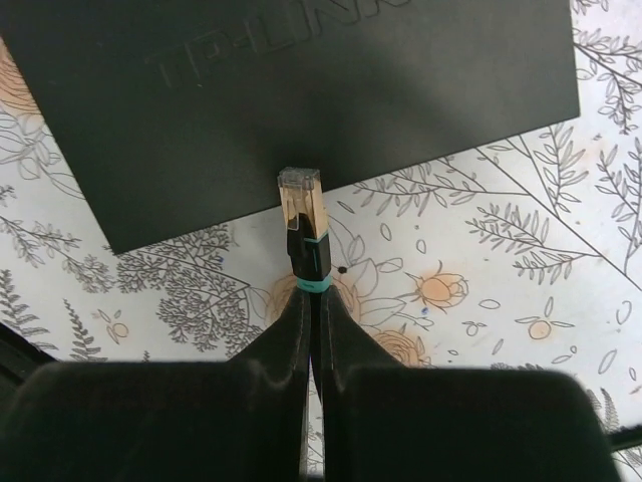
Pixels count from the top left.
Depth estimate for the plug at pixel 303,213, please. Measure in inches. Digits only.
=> 4.9
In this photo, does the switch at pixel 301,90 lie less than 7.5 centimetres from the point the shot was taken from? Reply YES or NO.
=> NO
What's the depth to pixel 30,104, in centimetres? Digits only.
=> 14.9
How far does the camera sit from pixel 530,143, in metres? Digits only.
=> 0.141
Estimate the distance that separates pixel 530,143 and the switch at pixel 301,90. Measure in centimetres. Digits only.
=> 8.5
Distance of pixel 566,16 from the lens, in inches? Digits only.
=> 4.2
